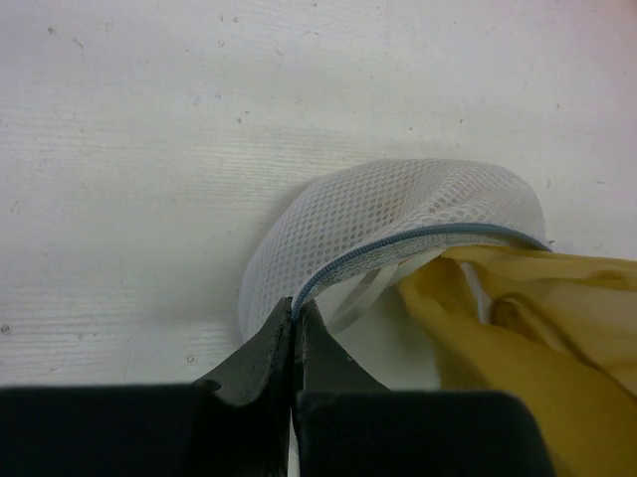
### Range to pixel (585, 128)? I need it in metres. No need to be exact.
Around 0.33 metres.

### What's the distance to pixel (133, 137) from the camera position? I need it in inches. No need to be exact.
Maybe 8 inches.

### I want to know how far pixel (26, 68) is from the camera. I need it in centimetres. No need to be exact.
19 centimetres from the camera.

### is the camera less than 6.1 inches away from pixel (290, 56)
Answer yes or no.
No

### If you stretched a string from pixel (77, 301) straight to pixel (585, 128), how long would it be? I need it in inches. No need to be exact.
roughly 16 inches

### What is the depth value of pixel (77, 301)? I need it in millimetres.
Depth: 203 millimetres.

